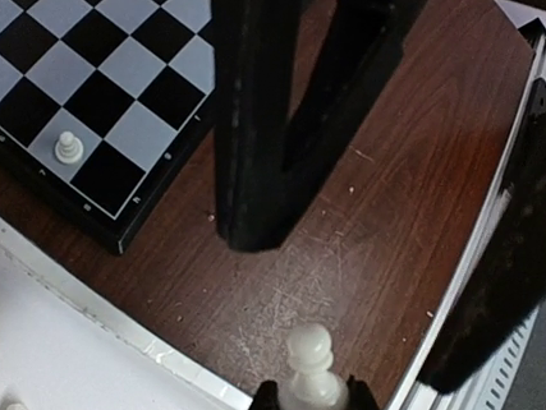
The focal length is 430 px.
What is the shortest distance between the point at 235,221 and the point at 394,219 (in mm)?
268

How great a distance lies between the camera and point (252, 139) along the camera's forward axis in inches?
2.70

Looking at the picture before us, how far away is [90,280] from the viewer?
0.228m

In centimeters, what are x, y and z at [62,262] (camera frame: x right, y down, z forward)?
(-11.9, 3.3, 22.3)

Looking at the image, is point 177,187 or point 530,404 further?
point 530,404

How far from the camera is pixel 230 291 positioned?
261mm

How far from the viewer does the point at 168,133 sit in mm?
246

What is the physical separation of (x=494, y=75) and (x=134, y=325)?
0.449 metres

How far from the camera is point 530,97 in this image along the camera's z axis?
0.450 meters

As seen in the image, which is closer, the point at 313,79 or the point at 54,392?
the point at 313,79

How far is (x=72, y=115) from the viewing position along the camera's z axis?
0.224 m

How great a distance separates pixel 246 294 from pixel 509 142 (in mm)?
334

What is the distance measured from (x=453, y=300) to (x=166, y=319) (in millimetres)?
233

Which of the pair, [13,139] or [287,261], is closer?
[13,139]

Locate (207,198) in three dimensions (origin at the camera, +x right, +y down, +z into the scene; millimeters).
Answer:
(-41, -4, 267)

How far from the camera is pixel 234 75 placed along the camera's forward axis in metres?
0.064

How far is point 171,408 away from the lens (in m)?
0.228

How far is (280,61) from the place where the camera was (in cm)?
6.6

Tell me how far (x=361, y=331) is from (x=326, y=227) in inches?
3.08

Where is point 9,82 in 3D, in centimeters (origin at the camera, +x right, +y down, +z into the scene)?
(-15.3, -6.7, 21.1)

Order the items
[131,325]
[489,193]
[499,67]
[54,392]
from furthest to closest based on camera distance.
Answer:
[499,67]
[489,193]
[54,392]
[131,325]

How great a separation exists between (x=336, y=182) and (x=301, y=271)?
0.071 m

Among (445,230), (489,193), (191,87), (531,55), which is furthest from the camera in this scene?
(531,55)
